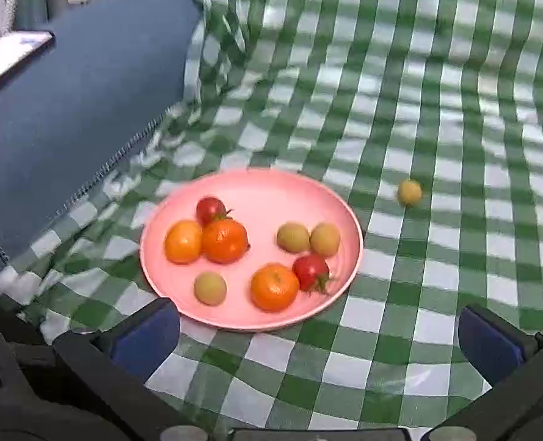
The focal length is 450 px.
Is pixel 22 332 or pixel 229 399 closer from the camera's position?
pixel 229 399

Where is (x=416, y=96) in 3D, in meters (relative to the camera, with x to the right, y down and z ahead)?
(0.216, -0.187, 0.645)

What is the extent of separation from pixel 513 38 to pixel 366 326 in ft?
1.751

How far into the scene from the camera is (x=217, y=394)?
31.1 centimetres

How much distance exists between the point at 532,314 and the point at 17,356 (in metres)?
0.403

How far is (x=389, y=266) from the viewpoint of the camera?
1.369ft

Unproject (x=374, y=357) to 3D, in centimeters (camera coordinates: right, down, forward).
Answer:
(8.0, 10.9, 34.6)

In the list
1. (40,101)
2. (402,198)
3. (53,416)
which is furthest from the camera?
(402,198)

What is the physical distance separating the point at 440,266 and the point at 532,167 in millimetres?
230

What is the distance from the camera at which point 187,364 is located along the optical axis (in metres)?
0.327

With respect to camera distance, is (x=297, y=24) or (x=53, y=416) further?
(x=297, y=24)

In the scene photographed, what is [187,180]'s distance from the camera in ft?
1.691

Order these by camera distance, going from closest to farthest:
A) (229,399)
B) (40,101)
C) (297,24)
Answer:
(229,399), (40,101), (297,24)

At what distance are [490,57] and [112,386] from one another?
73.2cm

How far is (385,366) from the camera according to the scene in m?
0.338

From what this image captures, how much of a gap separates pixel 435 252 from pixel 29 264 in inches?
15.04

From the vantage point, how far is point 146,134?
1.790 feet

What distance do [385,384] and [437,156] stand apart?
1.051 ft

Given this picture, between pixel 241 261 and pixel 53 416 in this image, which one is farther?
pixel 241 261

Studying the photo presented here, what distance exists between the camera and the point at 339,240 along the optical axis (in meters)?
0.418

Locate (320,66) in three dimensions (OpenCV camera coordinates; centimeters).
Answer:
(7.4, -23.8, 68.1)

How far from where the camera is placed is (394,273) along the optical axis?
1.344 feet

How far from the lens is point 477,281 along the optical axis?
0.393 m
